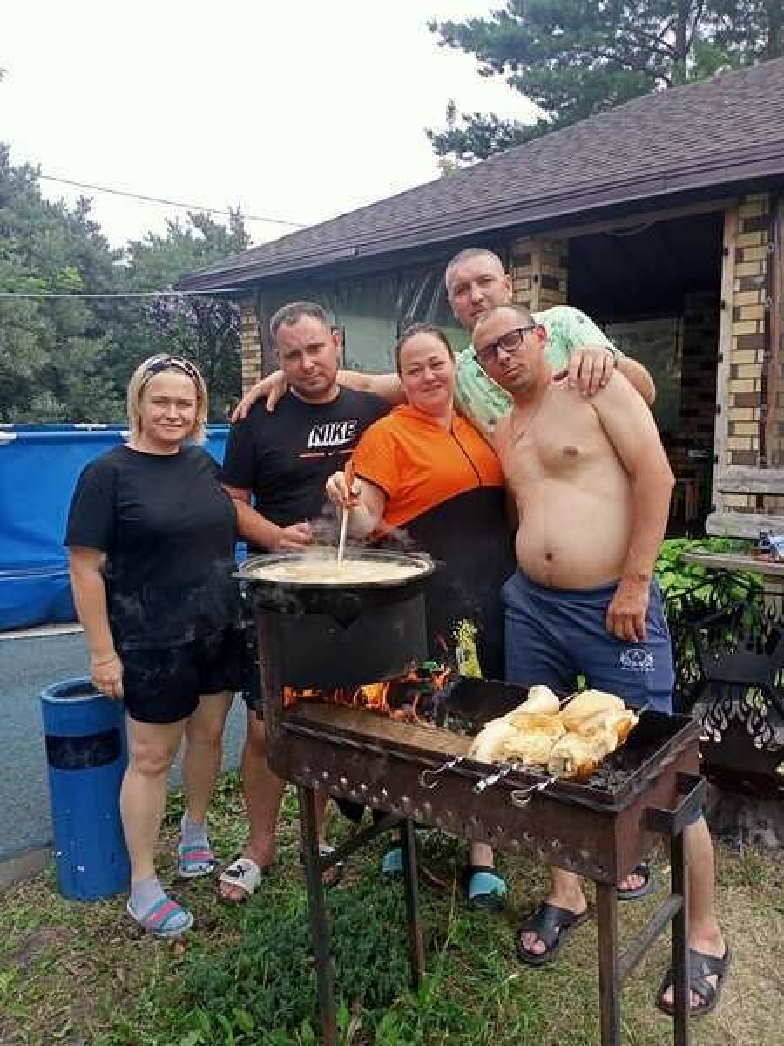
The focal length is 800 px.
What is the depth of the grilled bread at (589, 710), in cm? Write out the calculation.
Endpoints: (562, 721), (623, 701)
Actual size ≈ 15.5 cm
Size in pixels = √((623 − 562)² + (721 − 701)²) = 64 px
Distance = focal length × actual size ÷ size in pixels = 800 × 15.5 ÷ 64 = 193.8 cm
